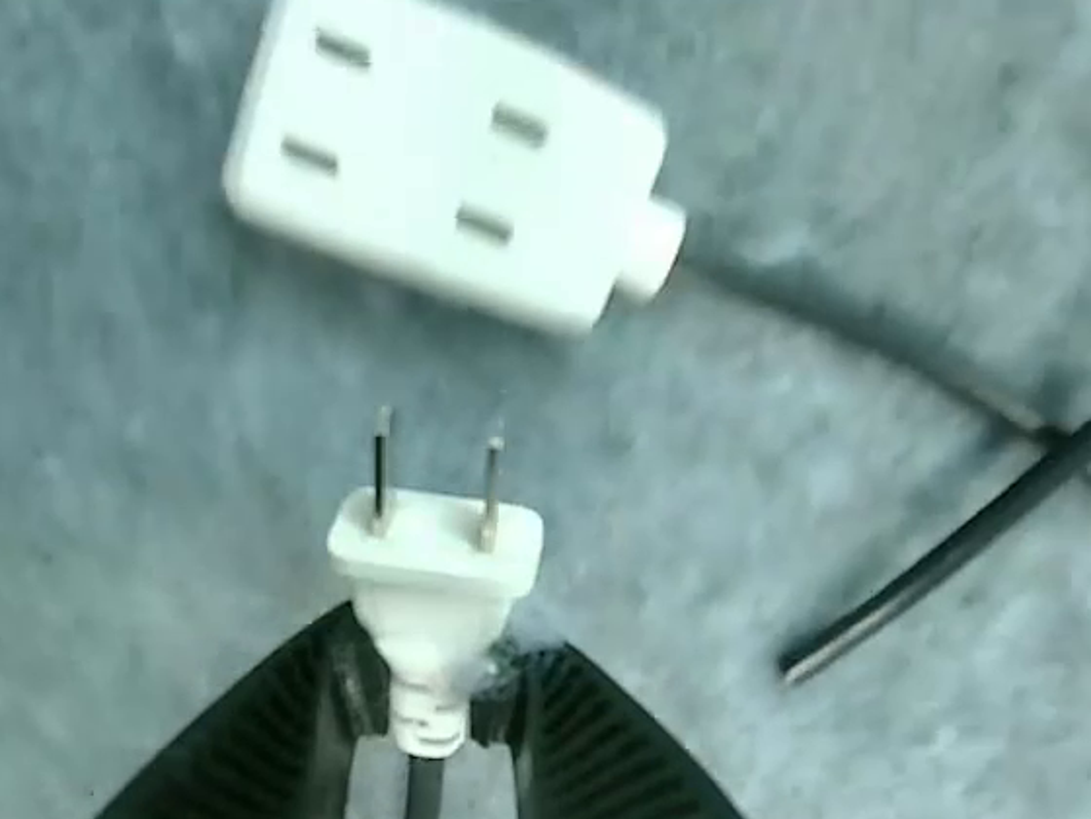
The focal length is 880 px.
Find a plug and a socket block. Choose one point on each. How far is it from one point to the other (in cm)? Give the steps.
Plug: at (433, 556), depth ≈ 9.7 cm
Socket block: at (451, 164), depth ≈ 10.4 cm
Difference across the image ≈ 4.6 cm
Depth difference = 10.4 - 9.7 = 0.7 cm
Distance = √(difference across the image² + depth difference²) = √(4.6² + 0.7²) = 4.7 cm
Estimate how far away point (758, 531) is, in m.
0.136
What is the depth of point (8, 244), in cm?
12.3
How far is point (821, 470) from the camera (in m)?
0.134
